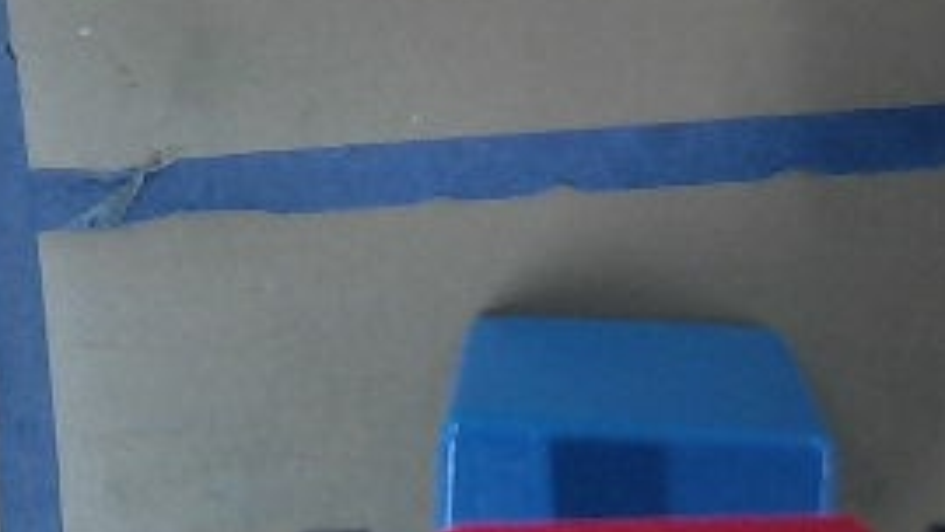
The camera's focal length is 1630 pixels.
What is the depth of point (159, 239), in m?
0.252
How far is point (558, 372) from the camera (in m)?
0.225
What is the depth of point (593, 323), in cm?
24.8
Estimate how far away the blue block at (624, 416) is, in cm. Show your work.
Real size ~ 4.9 cm
Opposite edges: (441, 424), (815, 408)
Apparent size = sqrt((815 - 441)**2 + (424 - 408)**2) = 374 px
Depth = focal length * real size / apparent size = 1630 * 4.9 / 374 = 21.4 cm
